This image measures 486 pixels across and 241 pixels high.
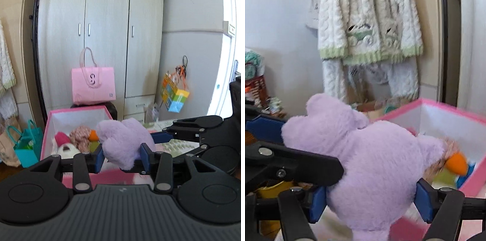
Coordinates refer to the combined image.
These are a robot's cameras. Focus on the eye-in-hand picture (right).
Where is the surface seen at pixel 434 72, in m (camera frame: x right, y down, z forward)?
(0.402, -0.284, 1.231)

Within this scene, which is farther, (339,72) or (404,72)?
(404,72)

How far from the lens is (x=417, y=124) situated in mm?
514

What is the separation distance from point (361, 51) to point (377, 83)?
1.966 feet

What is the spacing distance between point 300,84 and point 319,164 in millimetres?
1536

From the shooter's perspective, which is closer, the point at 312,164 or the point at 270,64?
the point at 312,164

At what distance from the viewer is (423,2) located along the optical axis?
1.094 m

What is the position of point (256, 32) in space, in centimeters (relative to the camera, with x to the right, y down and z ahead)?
(-69.6, -57.1, 123.1)

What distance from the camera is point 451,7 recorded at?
3.493ft

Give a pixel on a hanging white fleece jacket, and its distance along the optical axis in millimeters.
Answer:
[368, 14], 949 millimeters

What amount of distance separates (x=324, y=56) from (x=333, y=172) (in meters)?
0.898

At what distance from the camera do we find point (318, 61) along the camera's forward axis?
158.7cm

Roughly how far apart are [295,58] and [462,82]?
1.093 metres

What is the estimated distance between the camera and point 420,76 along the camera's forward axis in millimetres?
1313

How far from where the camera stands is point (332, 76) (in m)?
1.050

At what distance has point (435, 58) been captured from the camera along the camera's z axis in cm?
118.8

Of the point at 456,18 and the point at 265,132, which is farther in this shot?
the point at 456,18

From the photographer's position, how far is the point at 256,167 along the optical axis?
8.5cm
